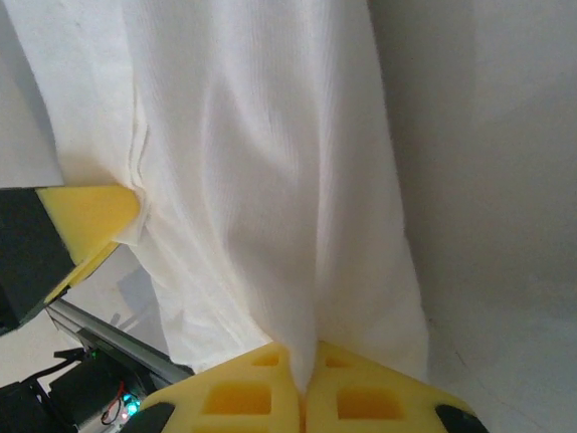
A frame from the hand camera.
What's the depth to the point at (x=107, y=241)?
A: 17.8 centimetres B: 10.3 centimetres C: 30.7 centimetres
A
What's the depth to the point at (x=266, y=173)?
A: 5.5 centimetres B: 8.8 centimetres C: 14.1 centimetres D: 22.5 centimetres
B
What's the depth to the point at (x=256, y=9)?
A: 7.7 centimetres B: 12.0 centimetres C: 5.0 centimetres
A
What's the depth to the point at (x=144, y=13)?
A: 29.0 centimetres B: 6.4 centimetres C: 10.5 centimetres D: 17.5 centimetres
C
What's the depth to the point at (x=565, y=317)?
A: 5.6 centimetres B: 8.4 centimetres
B
